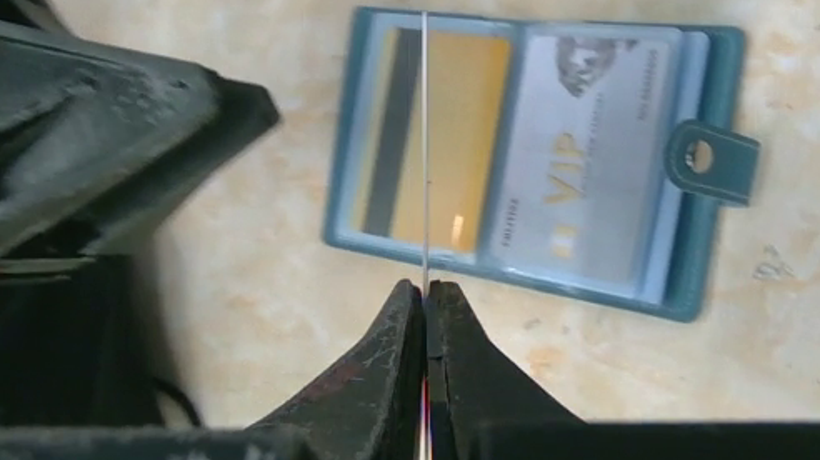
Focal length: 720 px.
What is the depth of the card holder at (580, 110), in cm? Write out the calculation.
Physical size ≈ 9.9 cm
Opposite edges: (525, 286), (564, 22)
Apparent size = sqrt((564 - 525)^2 + (286 - 22)^2) = 267 px
Distance from the camera = focal length * physical size / apparent size = 720 * 9.9 / 267 = 26.7 cm
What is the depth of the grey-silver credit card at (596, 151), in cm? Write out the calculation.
Physical size ≈ 9.2 cm
Opposite edges: (572, 282), (619, 28)
Apparent size = sqrt((619 - 572)^2 + (282 - 28)^2) = 258 px
Distance from the camera = focal length * physical size / apparent size = 720 * 9.2 / 258 = 25.7 cm
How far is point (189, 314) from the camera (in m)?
0.363
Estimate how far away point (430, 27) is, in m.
0.297
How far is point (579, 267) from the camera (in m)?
0.257
